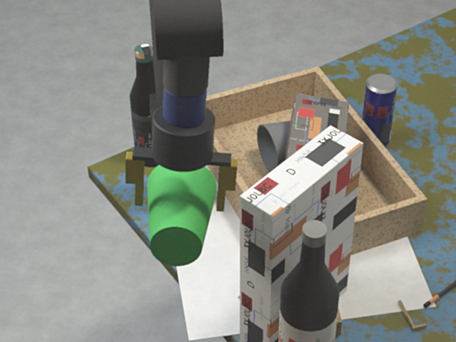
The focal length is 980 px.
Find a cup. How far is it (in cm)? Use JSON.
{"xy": [179, 214], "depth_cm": 114.0}
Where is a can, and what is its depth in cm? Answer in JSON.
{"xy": [380, 105], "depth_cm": 167.9}
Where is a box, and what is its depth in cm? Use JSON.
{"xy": [281, 221], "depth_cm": 123.0}
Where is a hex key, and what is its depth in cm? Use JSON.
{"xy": [409, 318], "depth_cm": 146.5}
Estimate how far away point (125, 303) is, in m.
2.580
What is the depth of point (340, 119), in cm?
161.3
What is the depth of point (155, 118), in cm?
109.7
